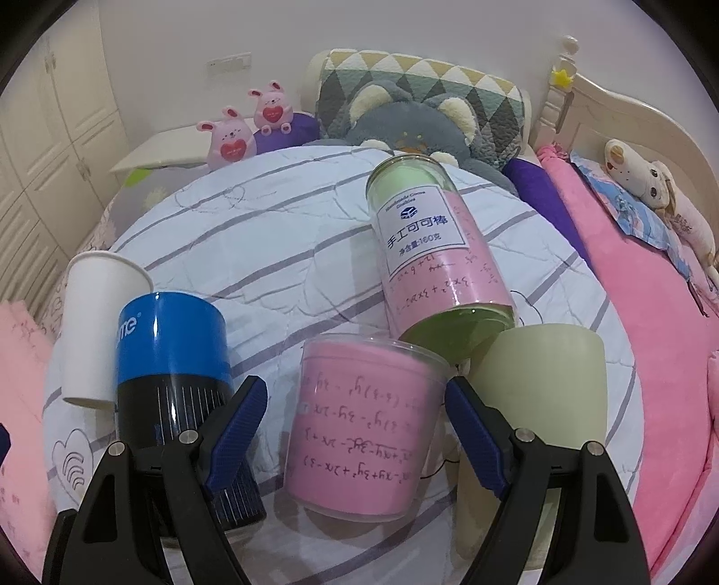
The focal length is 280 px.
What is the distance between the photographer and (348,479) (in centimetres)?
8.2

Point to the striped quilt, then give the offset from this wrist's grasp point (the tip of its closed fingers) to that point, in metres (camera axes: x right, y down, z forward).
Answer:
(279, 216), offset (-0.066, -0.116, 0.095)

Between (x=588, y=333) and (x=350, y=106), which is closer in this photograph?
(x=588, y=333)

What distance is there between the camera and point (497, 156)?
68.1cm

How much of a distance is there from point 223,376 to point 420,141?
0.732 meters

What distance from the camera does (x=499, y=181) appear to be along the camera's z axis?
584mm

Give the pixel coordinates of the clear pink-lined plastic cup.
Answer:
(364,427)

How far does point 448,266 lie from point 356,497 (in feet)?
0.330

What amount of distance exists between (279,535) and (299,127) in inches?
33.89

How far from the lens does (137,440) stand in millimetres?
71

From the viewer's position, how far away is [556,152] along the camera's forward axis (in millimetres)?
706

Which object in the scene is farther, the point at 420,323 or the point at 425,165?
the point at 425,165

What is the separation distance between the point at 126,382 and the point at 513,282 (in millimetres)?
251

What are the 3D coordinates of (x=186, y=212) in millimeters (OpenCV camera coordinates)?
(-169, -96, 230)

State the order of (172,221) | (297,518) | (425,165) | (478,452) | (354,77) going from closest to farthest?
1. (478,452)
2. (297,518)
3. (425,165)
4. (172,221)
5. (354,77)

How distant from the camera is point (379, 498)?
0.264ft

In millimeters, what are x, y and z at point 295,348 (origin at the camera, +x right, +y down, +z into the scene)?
(-35, 24, 160)

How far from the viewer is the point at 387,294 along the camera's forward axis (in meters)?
0.146

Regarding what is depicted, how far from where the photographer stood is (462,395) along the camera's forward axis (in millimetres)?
94
